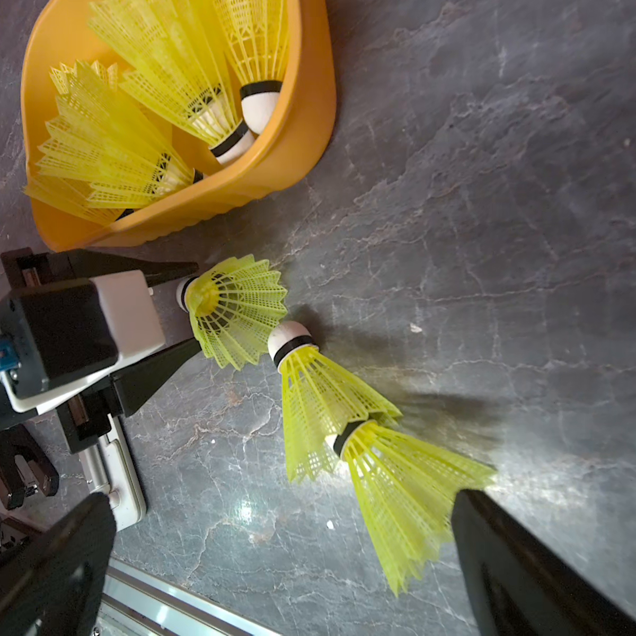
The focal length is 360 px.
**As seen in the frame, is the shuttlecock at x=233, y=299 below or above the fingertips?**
In the frame, the shuttlecock at x=233, y=299 is above the fingertips.

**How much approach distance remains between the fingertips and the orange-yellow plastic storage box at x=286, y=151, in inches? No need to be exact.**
5 inches in the pointing direction.

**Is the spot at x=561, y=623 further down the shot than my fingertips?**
Yes.

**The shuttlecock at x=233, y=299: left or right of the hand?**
Left for the shuttlecock at x=233, y=299.

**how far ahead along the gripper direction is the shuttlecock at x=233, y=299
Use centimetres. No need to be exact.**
15 centimetres in the pointing direction.

